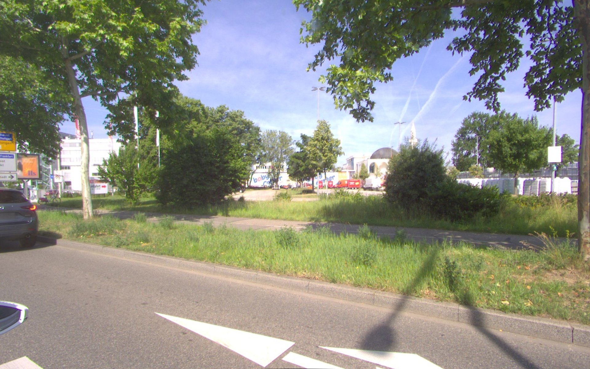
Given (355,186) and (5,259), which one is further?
(355,186)

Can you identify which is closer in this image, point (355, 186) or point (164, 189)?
point (164, 189)

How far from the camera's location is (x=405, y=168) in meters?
13.3

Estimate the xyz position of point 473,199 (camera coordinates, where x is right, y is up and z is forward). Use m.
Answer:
(6.77, -0.33, 11.47)

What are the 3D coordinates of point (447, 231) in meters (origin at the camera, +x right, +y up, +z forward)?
(5.23, -1.37, 10.34)

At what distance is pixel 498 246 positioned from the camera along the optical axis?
785 cm

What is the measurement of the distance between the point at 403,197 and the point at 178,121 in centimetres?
1112

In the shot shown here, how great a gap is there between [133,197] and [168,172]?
6.68 m

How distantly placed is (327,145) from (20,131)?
21.2 meters

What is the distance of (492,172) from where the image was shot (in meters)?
76.0

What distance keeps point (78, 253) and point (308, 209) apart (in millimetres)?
9853

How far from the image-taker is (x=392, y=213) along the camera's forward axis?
1306 cm

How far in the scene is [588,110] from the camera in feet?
13.7

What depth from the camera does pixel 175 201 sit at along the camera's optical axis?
813 inches

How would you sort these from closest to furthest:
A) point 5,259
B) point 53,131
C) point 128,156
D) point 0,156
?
point 5,259, point 0,156, point 53,131, point 128,156

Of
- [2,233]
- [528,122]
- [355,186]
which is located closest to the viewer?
[2,233]

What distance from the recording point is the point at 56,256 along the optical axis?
7204 mm

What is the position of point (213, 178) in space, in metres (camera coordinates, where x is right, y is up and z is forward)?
(-5.41, 0.75, 19.95)

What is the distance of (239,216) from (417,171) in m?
8.93

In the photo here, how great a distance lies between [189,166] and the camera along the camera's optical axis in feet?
59.4

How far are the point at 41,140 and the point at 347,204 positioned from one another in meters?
20.1

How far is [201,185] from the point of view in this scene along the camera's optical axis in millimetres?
19051

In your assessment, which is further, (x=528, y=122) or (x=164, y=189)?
(x=528, y=122)
